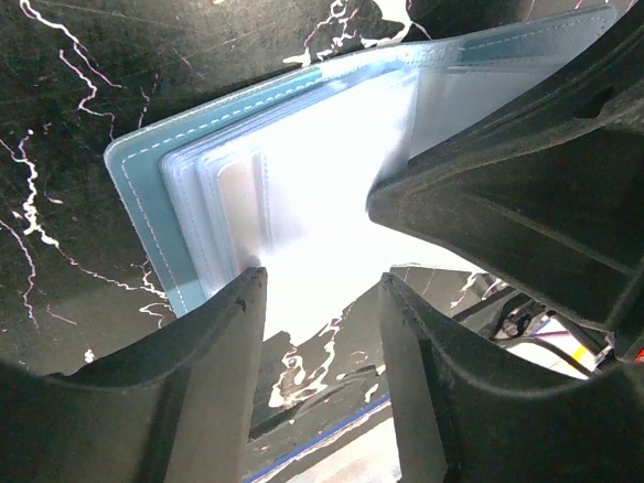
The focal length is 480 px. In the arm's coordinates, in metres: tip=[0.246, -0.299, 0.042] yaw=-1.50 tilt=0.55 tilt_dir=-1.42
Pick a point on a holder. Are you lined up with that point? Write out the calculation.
Holder: at (145, 191)
Spot straight below the gripper: (291, 242)
Offset right in the picture ≈ -0.037 m
Offset up in the picture ≈ 0.039 m
Picture right, in the arm's axes = (cos(yaw), sin(yaw)) = (cos(-1.50), sin(-1.50)) = (0.071, -0.997)
Picture up, in the arm's axes = (-sin(yaw), cos(yaw)) = (0.997, 0.071)
Move = offset right · picture right + offset up · picture up = -0.037 · (0.071, -0.997) + 0.039 · (0.997, 0.071) = (0.036, 0.040) m
Goal = tip + move = (0.246, -0.299) + (0.036, 0.040) = (0.282, -0.259) m
Length of the move = √(0.036² + 0.040²) = 0.054 m
Lined up (within 0.02 m)? 0.054 ≥ 0.02, so no
